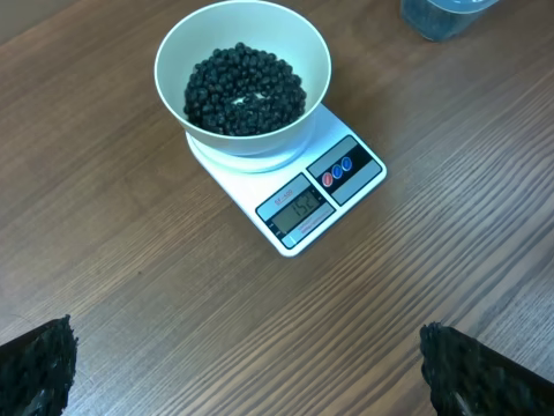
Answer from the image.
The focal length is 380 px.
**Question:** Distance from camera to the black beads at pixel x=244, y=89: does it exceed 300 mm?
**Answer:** yes

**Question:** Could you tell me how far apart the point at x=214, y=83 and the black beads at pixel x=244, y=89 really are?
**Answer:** 33 mm

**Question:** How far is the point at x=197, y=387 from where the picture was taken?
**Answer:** 345 mm

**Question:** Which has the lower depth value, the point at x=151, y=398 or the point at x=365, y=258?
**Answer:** the point at x=151, y=398

